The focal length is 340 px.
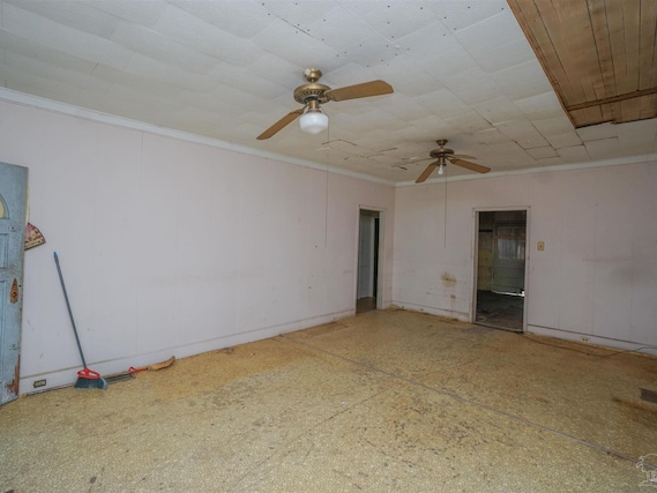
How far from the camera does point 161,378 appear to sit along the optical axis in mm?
3357

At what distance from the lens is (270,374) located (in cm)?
350

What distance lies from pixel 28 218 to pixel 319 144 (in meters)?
2.98

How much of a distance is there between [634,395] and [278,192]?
14.9 feet

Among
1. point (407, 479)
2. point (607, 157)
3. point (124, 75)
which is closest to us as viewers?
point (407, 479)

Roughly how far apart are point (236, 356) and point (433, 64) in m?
3.59

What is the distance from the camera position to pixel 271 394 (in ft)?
10.0

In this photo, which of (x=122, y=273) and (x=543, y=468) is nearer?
(x=543, y=468)

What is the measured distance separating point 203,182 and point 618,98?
4.07m

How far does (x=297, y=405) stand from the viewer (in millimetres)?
2852

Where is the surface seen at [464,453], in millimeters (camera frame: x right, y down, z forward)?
(916, 1388, 2248)

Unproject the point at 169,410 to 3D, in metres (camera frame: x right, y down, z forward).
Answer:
(-1.29, 1.33, 2.74)

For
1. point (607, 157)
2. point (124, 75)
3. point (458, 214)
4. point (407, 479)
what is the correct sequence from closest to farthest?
point (407, 479), point (124, 75), point (607, 157), point (458, 214)

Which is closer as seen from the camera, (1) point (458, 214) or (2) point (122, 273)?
(2) point (122, 273)

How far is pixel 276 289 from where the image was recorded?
489 centimetres

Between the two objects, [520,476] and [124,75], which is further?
[124,75]

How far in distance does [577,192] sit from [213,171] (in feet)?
16.7

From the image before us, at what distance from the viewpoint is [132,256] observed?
3540 mm

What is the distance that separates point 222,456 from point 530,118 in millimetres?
3768

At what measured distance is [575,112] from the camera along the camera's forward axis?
2.97 meters

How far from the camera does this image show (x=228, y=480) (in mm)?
1966

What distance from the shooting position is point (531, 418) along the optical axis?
2683mm

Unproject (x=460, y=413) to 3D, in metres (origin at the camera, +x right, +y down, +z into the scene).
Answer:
(1.08, 1.37, 2.75)
